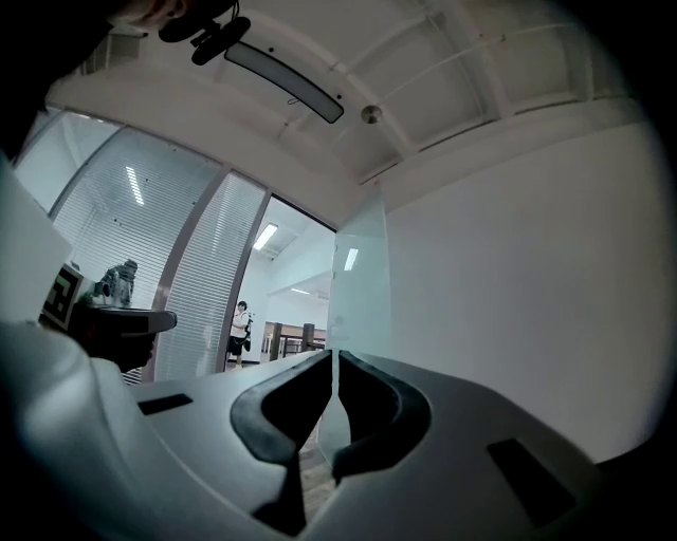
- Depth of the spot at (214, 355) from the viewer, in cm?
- 81.8 cm
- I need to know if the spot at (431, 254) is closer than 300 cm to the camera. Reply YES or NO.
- YES
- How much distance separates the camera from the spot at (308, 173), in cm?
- 180.2 cm
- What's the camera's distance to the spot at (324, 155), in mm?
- 2130 mm
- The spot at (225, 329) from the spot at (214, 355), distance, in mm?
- 194 mm
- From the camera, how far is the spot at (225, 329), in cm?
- 91.3 cm
